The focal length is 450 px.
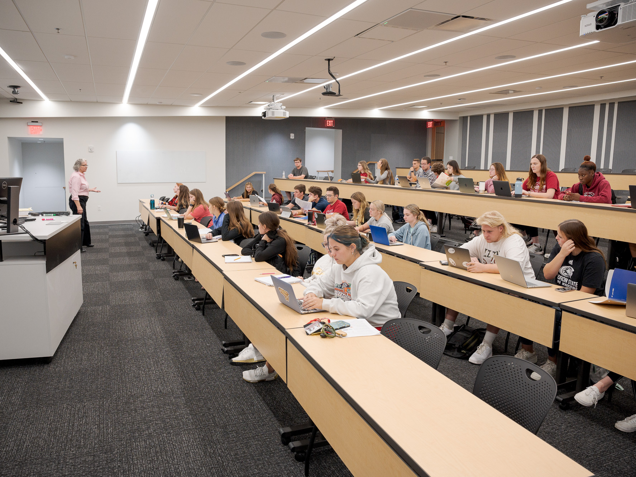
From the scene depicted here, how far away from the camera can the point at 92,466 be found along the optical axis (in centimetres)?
238

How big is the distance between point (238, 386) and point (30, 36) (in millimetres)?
4986

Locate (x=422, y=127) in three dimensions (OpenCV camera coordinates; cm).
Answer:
(373, -398, 1605)

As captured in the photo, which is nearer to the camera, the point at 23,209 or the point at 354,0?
the point at 354,0

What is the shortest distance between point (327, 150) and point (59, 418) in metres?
15.5

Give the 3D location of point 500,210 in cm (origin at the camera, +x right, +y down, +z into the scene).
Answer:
(265, -41, 658)

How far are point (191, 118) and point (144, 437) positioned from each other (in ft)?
38.0

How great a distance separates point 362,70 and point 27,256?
589cm

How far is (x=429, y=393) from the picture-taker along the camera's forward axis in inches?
72.0

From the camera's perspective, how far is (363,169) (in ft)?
33.8

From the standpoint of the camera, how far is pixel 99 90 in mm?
9378

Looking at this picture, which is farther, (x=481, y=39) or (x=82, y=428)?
(x=481, y=39)

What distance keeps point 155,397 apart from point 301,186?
5784 mm

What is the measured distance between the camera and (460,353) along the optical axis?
390 cm

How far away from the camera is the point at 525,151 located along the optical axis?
13.5 meters

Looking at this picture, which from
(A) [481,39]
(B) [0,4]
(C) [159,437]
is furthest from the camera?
(A) [481,39]

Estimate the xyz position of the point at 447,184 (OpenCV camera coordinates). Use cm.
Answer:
(224, -94, 780)

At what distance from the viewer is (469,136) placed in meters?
15.3

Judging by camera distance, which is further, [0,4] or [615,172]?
[615,172]

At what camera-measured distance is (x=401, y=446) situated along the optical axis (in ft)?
4.81

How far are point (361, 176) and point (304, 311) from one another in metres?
7.89

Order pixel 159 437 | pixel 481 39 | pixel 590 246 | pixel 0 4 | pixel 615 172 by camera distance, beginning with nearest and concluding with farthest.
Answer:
pixel 159 437
pixel 590 246
pixel 0 4
pixel 481 39
pixel 615 172

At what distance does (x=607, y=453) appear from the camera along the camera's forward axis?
8.48 ft
